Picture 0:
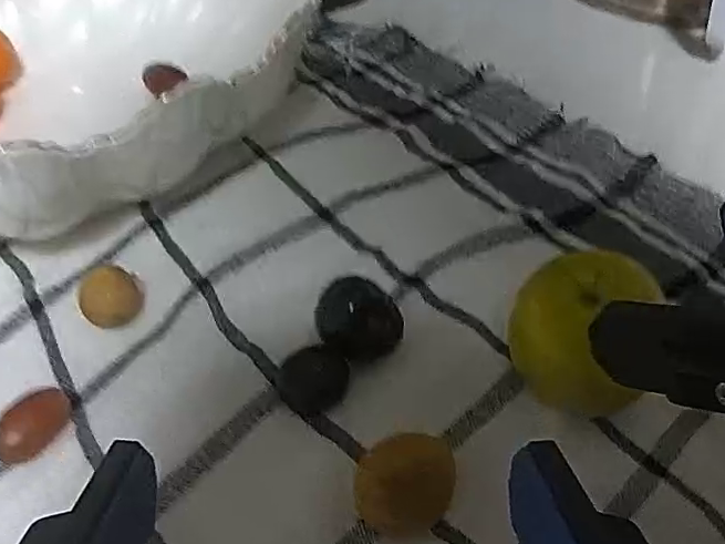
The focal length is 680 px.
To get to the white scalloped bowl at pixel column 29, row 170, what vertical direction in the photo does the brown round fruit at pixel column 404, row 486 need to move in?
Up

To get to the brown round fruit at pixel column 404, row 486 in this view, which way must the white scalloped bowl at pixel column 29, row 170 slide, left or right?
Right

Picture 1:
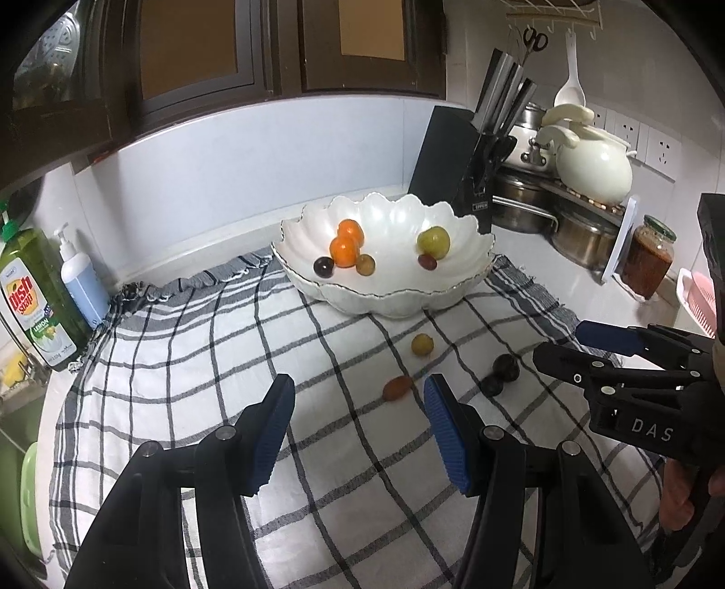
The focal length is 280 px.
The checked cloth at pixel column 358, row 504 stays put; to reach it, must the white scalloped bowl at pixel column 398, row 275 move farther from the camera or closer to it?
Closer

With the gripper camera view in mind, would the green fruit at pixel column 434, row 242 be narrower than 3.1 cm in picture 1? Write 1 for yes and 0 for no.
0

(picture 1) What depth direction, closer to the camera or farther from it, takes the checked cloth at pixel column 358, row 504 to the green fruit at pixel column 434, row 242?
Farther

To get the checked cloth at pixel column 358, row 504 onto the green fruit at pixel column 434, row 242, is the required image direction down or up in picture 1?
Up

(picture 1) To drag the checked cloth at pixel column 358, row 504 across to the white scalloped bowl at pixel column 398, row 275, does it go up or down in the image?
Up

